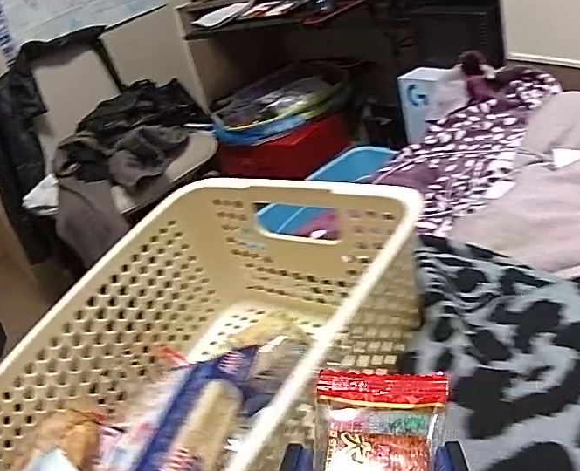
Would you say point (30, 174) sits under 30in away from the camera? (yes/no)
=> no
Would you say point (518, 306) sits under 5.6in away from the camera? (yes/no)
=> no
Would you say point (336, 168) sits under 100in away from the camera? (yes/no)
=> yes
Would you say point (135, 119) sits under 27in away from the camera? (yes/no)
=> no
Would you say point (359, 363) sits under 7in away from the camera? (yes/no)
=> no
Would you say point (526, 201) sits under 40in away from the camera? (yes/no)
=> yes
